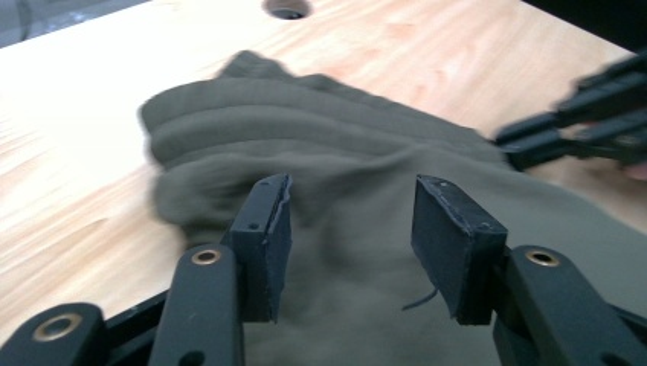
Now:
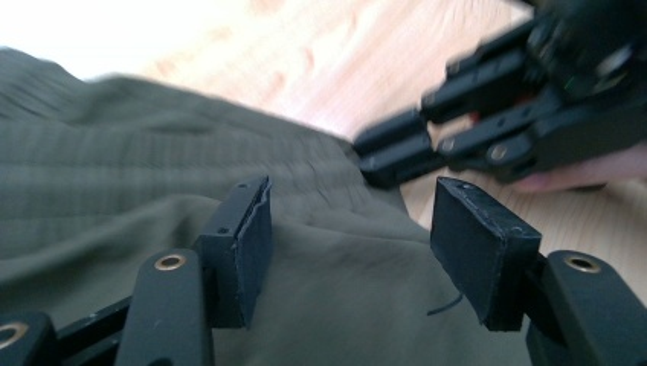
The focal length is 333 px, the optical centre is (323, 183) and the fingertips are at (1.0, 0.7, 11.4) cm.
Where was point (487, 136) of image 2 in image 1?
[615, 132]
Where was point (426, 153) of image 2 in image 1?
[559, 144]
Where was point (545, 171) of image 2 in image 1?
out of view
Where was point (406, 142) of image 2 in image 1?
[540, 134]
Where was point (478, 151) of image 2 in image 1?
[606, 140]
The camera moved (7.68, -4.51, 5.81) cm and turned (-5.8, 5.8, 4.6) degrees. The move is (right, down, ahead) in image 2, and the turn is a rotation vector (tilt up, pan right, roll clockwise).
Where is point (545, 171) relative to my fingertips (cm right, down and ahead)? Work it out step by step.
In image 1: out of view, so can't triangulate
Estimated depth ≈ 13.7 cm
Right of the camera = (x - centre x) · depth / focal length = (545 - 323) · 13.7 / 333 = 9.1 cm
Down from the camera = (y - centre y) · depth / focal length = (171 - 183) · 13.7 / 333 = -0.5 cm
Offset = (right, down, depth) - fingertips = (9.1, -0.5, 13.7) - (1.0, 0.7, 11.4) = (8.1, -1.2, 2.3) cm
Between the fingers? no
